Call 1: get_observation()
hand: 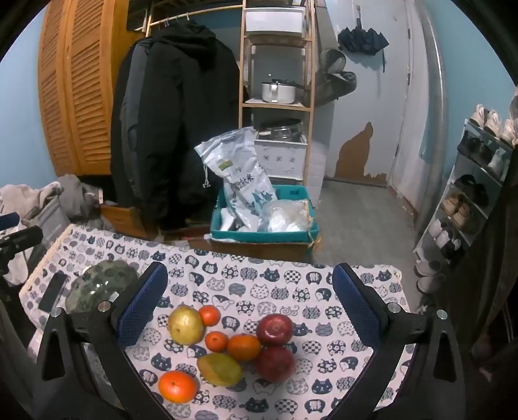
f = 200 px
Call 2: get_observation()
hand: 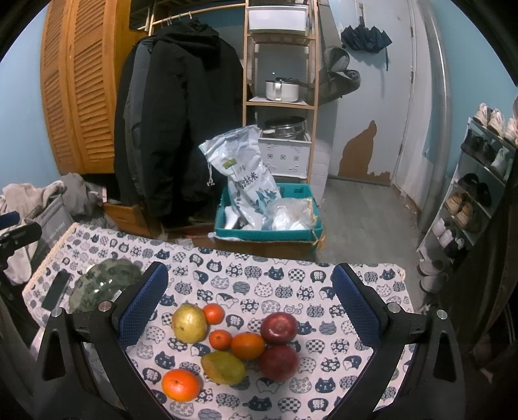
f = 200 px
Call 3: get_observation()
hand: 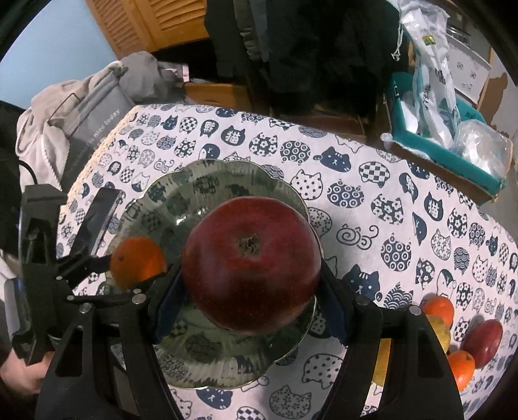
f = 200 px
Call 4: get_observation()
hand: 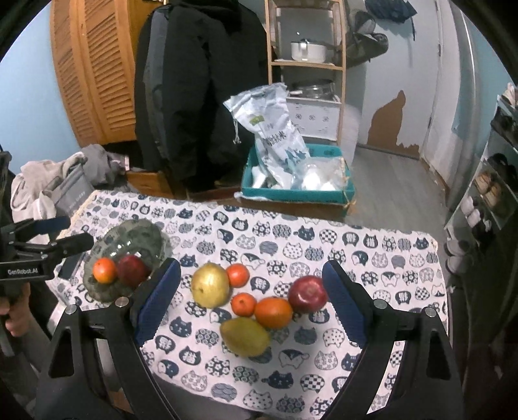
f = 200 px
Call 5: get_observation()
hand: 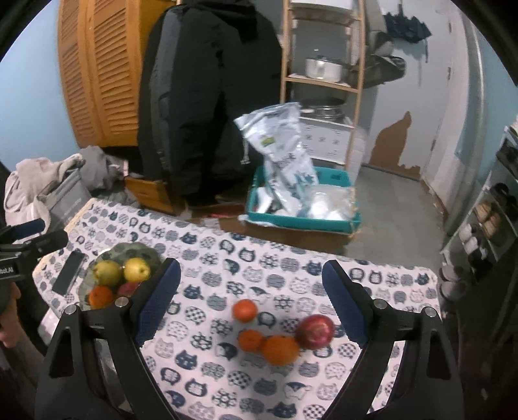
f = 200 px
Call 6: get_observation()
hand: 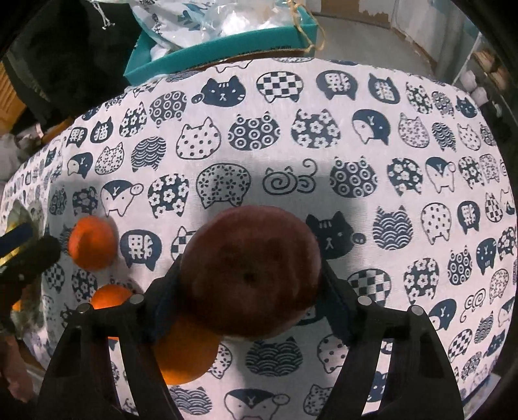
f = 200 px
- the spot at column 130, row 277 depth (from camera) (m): 0.136
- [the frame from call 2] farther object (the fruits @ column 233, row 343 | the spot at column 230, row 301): spot at column 230, row 301
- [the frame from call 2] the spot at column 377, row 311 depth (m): 0.062
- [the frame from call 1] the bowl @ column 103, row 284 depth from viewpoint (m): 0.416
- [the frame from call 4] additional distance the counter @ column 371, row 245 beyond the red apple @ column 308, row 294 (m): 0.089
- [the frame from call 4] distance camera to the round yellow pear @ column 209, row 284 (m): 0.299
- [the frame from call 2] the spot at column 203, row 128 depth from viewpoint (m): 0.635
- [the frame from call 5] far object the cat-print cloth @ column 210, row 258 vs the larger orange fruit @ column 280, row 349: cat-print cloth
